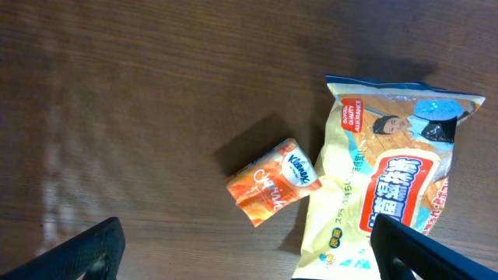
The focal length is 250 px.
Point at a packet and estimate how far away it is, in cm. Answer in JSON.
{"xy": [383, 164], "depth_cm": 22.0}
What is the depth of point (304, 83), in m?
0.24
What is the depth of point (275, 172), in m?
0.23
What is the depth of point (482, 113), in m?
0.26
